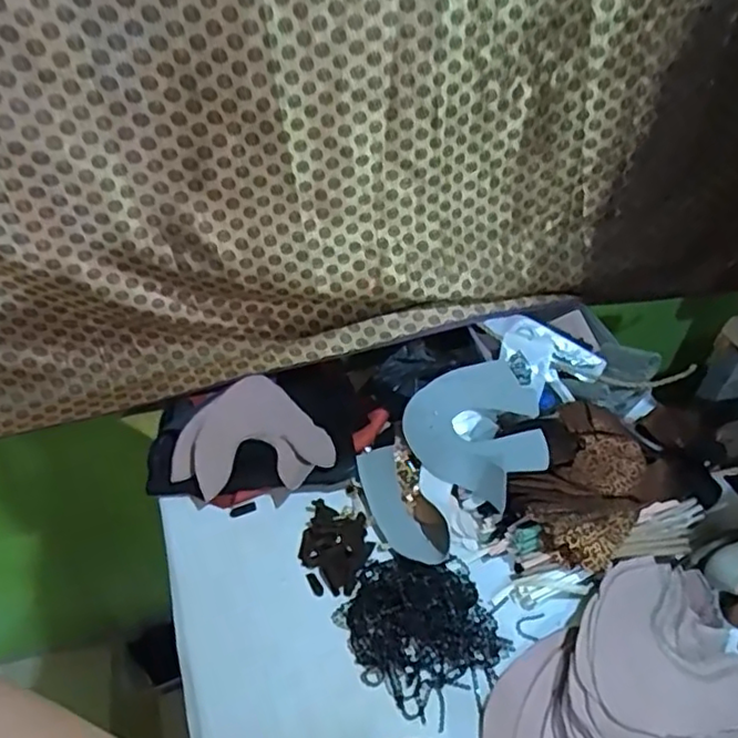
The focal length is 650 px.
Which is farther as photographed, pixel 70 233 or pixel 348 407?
pixel 348 407

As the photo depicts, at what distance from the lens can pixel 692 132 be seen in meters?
0.844

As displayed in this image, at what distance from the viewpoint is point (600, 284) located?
998 mm

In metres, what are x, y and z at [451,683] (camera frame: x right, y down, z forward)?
(0.082, 0.311, 0.640)

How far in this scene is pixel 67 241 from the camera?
0.721 meters

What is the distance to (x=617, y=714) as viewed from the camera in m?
0.589

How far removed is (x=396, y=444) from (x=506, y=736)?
0.335 meters

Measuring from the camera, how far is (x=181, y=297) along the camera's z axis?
2.753 ft

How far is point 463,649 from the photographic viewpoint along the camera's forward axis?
655 millimetres

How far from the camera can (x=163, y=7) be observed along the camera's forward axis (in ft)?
1.930

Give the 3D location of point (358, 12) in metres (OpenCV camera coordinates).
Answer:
(-0.010, -0.350, 0.636)

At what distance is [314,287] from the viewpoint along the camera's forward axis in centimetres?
85.1

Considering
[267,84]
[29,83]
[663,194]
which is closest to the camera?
[29,83]

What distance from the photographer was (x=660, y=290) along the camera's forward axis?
3.643 ft

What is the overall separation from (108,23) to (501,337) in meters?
0.606

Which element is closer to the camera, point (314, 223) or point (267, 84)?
point (267, 84)

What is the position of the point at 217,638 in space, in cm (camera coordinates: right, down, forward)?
(-15.4, 27.5, 65.9)

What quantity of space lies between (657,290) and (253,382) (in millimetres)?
711

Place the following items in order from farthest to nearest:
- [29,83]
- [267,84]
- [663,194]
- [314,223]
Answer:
[663,194]
[314,223]
[267,84]
[29,83]

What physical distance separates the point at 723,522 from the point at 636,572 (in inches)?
6.13

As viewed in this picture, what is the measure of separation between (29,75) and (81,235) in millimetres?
177

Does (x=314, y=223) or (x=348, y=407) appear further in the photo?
(x=348, y=407)

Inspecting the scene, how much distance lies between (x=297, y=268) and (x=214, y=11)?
308 millimetres
